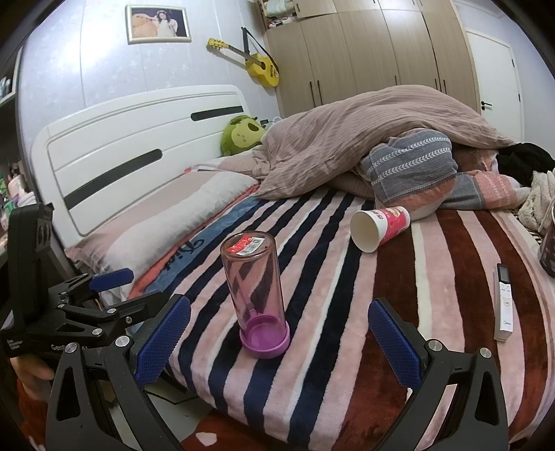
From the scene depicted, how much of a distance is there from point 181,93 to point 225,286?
1.14 meters

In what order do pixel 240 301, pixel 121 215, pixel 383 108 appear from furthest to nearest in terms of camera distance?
1. pixel 121 215
2. pixel 383 108
3. pixel 240 301

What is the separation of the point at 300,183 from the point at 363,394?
1.959 feet

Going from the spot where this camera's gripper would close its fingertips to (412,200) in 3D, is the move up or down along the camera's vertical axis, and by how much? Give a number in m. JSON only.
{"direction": "up", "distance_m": 0.120}

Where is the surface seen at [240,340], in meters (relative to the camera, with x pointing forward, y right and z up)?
(0.272, -0.051, -0.146)

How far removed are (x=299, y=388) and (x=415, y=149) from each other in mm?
535

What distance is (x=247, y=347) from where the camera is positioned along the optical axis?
259 mm

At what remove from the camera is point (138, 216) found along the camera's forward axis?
0.58 meters

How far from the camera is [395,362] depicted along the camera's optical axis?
0.07 m

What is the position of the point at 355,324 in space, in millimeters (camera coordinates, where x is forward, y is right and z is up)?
(273, 112, -125)

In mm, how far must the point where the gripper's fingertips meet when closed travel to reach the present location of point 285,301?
228

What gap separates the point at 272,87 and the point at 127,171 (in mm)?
1834

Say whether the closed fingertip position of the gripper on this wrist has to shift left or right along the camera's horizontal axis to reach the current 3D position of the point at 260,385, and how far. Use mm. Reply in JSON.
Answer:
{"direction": "left", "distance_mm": 23}

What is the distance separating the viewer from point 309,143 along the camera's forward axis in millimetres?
767

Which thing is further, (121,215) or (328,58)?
(328,58)

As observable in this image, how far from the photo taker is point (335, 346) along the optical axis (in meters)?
0.25

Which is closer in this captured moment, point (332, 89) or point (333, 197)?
point (333, 197)

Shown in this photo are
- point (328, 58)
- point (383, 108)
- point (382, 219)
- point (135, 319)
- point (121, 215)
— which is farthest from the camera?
point (328, 58)

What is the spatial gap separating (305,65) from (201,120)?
4.536 ft

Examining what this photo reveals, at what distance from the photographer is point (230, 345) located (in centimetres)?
29.0

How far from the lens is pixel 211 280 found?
0.42 m

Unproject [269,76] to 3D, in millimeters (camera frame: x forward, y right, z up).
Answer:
(1666, -74, 1575)

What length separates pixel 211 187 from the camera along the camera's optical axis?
2.342 ft

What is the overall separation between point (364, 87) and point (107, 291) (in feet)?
7.53

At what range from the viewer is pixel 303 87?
179.2 centimetres

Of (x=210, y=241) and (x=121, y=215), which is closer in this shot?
(x=210, y=241)

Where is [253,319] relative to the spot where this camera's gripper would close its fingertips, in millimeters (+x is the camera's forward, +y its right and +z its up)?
(105, -29, -59)
